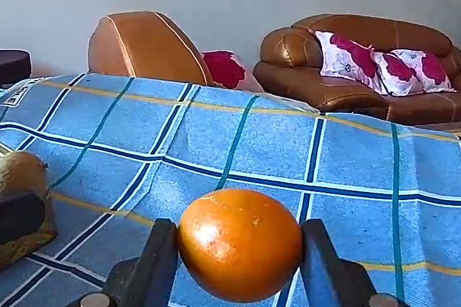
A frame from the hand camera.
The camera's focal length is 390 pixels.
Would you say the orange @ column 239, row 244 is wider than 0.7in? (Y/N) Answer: Y
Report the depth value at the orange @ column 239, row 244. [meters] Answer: Depth: 0.098m.
